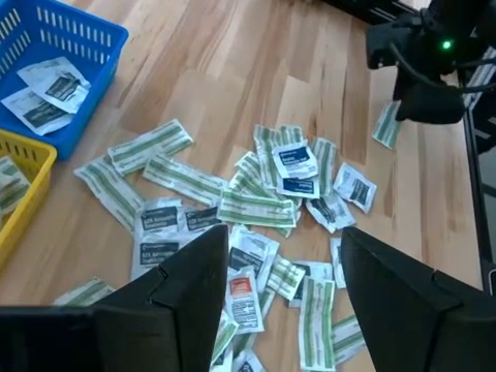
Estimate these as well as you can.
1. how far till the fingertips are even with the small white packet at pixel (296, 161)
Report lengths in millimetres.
That'd be 294 millimetres.
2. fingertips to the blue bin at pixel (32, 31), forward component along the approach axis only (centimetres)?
About 28.9 centimetres along the axis.
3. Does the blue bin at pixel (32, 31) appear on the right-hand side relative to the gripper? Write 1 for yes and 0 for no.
0
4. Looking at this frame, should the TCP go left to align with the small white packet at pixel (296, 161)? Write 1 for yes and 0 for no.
0
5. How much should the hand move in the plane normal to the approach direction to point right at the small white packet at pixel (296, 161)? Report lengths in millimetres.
You'd move 34 millimetres right and 52 millimetres down.
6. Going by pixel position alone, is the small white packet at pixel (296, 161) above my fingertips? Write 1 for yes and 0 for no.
1.
